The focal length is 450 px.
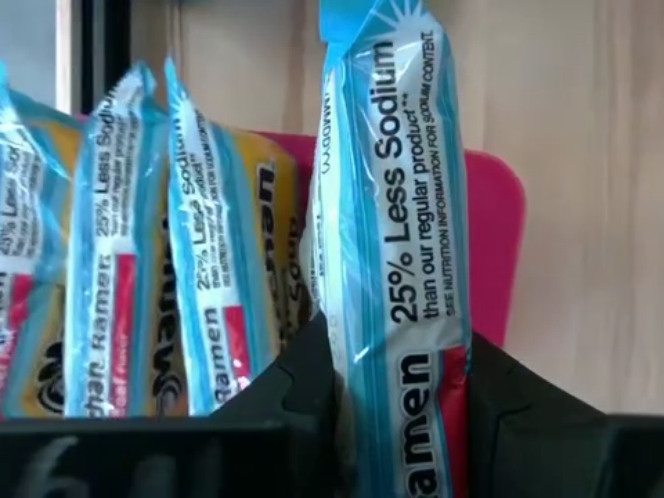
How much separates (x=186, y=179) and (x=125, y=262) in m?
0.028

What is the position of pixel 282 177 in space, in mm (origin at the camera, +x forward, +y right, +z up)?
(120, -13, 19)

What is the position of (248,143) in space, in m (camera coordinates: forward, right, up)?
(0.117, -0.022, 0.028)

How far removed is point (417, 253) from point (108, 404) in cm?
9.0

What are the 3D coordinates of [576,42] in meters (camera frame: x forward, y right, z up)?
(0.200, 0.111, 0.094)

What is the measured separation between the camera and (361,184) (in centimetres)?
7.6

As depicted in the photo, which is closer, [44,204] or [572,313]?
[44,204]

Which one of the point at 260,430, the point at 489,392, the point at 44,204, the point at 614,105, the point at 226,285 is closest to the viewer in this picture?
the point at 260,430

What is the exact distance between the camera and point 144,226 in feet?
0.386

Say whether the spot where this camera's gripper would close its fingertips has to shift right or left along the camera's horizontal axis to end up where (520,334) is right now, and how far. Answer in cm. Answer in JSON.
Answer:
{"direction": "right", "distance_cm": 7.6}

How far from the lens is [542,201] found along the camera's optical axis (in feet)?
0.671

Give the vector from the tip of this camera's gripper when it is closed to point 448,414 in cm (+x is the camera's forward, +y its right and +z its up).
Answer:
(-3.7, 0.6, -0.7)

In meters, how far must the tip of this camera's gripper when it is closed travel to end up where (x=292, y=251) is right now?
0.032

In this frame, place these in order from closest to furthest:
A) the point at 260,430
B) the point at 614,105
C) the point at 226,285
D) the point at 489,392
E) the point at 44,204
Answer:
the point at 260,430, the point at 489,392, the point at 226,285, the point at 44,204, the point at 614,105

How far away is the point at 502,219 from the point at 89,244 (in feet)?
0.416

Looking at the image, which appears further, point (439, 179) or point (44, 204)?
point (44, 204)

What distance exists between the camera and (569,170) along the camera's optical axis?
20.2 centimetres

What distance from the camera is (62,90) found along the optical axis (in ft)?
0.780

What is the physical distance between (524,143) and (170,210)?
0.164 m

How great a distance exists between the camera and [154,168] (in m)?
0.118

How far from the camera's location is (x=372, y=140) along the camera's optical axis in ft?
0.247

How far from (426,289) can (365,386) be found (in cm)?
1.9

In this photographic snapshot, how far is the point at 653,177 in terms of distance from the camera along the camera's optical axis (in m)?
0.195

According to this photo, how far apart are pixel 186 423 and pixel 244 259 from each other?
0.243 ft

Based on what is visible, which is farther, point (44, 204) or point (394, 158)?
point (44, 204)

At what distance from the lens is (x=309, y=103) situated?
0.734 feet

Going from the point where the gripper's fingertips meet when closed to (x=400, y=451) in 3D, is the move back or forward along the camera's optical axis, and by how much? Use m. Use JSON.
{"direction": "back", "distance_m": 0.038}
